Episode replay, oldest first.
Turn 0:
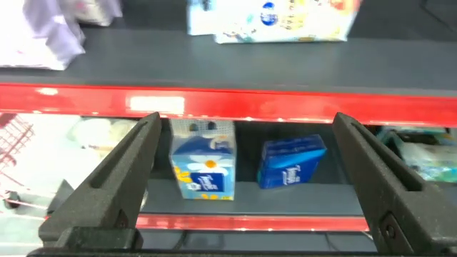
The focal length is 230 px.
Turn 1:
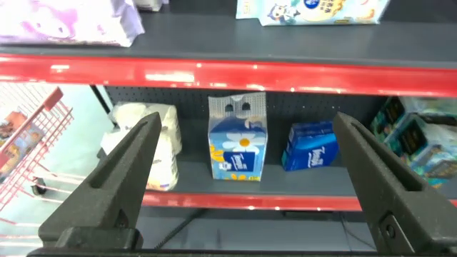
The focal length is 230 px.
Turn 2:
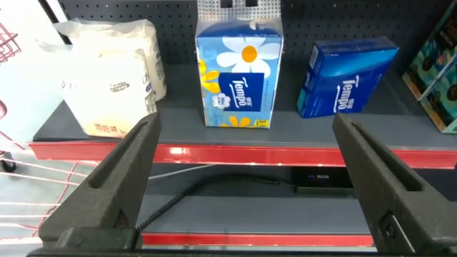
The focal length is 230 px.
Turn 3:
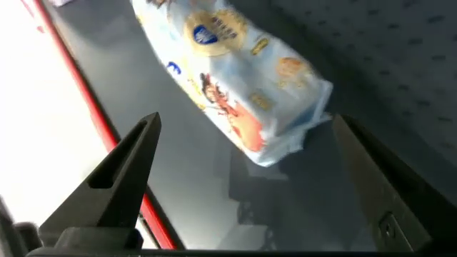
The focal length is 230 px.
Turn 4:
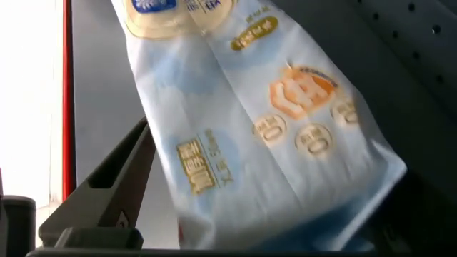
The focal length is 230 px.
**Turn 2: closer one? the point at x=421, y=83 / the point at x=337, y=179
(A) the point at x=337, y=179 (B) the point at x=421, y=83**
B

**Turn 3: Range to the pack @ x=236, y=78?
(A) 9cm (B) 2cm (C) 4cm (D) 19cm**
D

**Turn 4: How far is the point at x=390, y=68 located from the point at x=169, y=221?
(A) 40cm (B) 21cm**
B

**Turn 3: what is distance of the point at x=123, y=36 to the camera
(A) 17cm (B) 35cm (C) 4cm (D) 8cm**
B

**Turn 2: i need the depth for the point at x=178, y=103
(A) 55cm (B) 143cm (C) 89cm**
A

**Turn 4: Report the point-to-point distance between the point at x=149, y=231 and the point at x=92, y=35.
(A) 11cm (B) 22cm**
B

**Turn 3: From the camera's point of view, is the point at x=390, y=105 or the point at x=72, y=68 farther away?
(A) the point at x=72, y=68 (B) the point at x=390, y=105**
A

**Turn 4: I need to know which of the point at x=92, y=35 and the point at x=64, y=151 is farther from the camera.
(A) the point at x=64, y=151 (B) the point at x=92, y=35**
B

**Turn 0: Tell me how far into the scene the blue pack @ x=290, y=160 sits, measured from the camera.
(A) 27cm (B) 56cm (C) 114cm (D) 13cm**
B

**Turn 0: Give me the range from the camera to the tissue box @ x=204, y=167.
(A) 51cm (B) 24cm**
A

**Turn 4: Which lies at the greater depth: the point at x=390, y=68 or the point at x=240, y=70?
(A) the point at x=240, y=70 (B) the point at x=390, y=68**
B

